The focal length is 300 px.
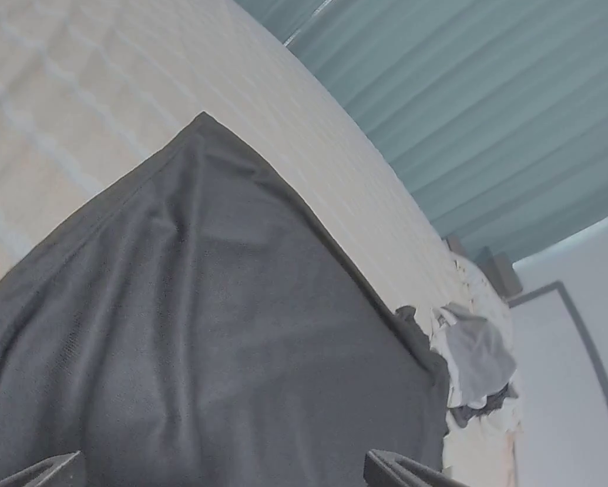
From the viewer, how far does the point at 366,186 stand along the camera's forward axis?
31.40 inches

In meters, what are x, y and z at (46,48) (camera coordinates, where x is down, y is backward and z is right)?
(-0.221, -0.225, -0.242)

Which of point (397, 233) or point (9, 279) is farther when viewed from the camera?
point (397, 233)

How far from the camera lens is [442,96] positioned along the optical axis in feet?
4.740

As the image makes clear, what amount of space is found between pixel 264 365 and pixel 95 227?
163mm

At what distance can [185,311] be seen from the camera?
19.6 cm

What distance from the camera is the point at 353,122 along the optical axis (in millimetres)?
1251

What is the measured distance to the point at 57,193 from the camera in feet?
0.552

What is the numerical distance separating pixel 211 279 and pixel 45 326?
5.04 inches

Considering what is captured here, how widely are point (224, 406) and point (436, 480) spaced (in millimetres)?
152

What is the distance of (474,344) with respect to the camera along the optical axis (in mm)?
621

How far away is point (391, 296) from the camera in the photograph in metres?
0.536

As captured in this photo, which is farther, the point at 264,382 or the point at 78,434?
the point at 264,382

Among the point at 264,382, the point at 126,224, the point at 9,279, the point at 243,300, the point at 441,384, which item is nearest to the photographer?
the point at 9,279

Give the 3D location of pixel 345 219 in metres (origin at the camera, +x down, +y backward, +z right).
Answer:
(-0.042, -0.546, 0.071)

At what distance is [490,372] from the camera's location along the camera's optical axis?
586 millimetres

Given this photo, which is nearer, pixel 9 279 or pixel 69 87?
pixel 9 279

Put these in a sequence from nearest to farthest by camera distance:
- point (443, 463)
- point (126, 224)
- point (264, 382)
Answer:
point (126, 224) < point (264, 382) < point (443, 463)

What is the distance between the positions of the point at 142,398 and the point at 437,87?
5.602 ft

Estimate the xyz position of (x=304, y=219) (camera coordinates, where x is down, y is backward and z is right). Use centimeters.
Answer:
(-3.2, -40.7, 0.1)

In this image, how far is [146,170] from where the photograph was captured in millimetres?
236

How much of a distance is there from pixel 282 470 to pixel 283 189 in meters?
0.312

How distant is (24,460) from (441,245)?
1.489 metres
